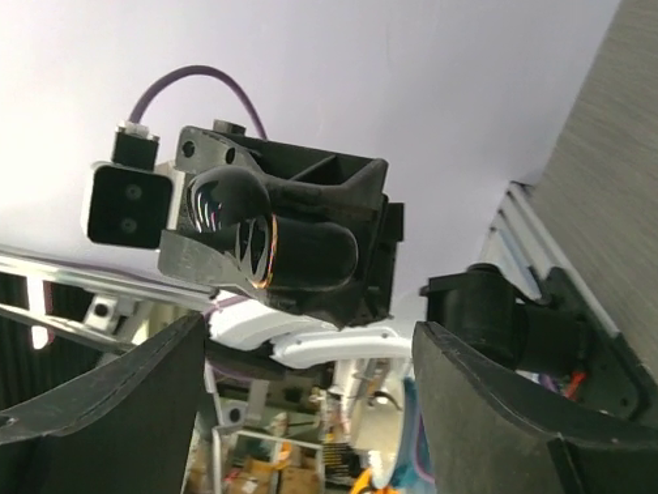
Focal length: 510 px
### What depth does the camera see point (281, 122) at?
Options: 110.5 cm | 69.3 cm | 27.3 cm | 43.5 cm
69.3 cm

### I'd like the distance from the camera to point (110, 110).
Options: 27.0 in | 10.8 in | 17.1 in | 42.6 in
27.0 in

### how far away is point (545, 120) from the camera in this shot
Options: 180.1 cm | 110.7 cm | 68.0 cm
68.0 cm

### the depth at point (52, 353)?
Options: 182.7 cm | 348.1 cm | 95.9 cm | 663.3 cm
348.1 cm

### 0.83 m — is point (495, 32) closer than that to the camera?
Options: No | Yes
Yes

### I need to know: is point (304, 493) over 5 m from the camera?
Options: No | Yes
No

